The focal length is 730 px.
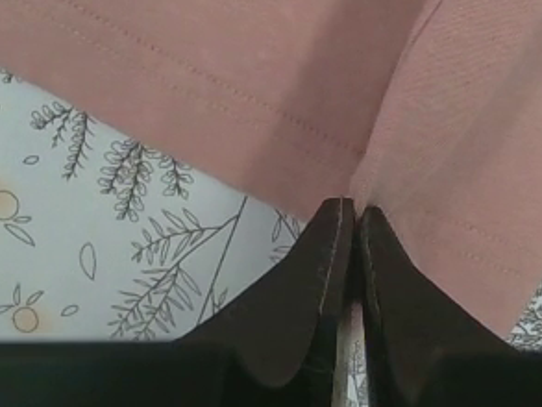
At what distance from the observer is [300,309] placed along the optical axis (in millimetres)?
92

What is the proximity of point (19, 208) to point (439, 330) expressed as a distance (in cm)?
16.6

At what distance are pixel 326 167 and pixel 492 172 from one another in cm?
4.6

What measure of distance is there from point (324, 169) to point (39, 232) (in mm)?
86

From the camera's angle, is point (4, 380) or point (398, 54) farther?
point (398, 54)

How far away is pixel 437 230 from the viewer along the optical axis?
19.2cm

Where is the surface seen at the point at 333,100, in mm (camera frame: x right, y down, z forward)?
(17, -28, 195)

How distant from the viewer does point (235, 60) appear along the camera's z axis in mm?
196

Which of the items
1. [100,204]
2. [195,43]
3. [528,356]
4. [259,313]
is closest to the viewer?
[528,356]

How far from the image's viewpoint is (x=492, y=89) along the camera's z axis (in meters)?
0.174

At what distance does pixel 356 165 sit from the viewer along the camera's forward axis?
0.659ft

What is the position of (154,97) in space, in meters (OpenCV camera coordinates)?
(-0.032, -0.030, 0.203)

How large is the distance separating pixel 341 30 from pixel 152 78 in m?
0.053

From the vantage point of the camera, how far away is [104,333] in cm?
23.2

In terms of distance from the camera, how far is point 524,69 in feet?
0.574

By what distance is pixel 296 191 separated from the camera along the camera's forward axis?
0.206 metres

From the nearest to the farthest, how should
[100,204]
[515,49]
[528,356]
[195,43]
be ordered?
1. [528,356]
2. [515,49]
3. [195,43]
4. [100,204]

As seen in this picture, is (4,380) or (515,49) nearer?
(4,380)

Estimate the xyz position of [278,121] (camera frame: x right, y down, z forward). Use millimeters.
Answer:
(2, -23, 200)

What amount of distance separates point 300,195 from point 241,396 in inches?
6.58

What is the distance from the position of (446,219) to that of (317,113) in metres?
0.045

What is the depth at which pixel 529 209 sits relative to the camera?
7.53 inches

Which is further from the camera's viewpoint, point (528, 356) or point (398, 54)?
point (398, 54)
